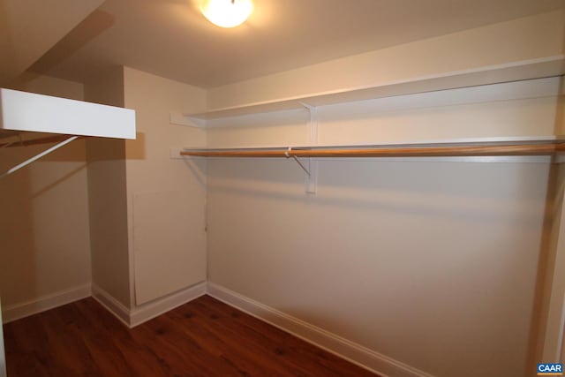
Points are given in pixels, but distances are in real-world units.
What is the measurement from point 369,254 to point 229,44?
1825mm

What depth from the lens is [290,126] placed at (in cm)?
232

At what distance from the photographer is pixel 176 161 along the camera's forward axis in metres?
2.69

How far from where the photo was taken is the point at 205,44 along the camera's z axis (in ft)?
6.04

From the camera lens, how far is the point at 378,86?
5.17ft

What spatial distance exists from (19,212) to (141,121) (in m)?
1.46

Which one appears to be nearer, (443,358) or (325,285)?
(443,358)

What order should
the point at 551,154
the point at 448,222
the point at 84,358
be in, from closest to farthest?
the point at 551,154 → the point at 448,222 → the point at 84,358

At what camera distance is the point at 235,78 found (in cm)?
253

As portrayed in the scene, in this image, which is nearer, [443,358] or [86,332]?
[443,358]

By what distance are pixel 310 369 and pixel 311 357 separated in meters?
0.13

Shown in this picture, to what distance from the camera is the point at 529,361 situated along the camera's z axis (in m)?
1.48

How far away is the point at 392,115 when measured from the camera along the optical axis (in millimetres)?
1829

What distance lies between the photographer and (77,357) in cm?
205

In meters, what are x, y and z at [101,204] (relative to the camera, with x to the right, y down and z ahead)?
(-1.88, 0.16, 2.70)

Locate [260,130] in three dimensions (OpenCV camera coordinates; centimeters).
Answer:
(-21, -56, 251)

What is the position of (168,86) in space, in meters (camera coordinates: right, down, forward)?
(-1.13, -1.01, 2.57)

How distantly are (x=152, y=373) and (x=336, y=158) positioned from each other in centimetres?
212

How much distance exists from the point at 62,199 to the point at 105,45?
1.75 m

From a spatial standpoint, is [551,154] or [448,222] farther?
[448,222]

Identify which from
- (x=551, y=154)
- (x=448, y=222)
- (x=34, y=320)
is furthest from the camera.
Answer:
(x=34, y=320)

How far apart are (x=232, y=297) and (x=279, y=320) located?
0.62m

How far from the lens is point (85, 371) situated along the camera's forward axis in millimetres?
1919
